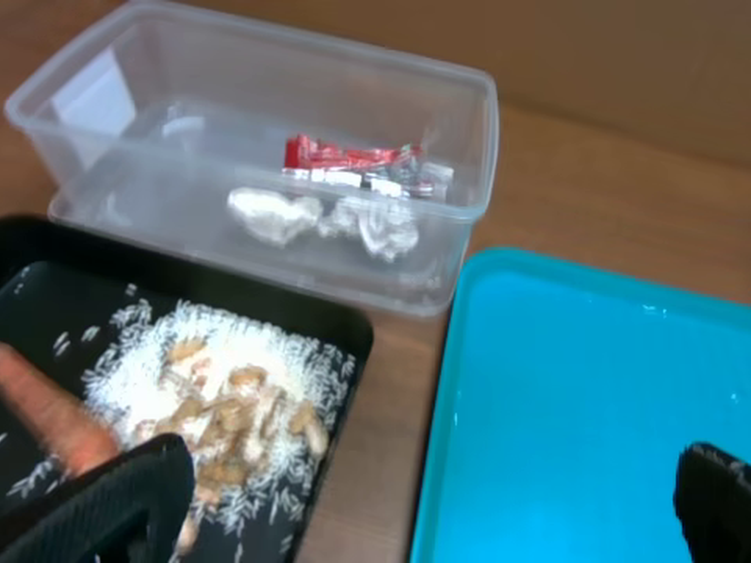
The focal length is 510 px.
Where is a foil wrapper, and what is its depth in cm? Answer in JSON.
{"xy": [276, 218], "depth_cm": 38.0}
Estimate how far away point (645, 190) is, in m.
0.561
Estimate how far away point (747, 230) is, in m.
0.546
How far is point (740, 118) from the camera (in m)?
0.584
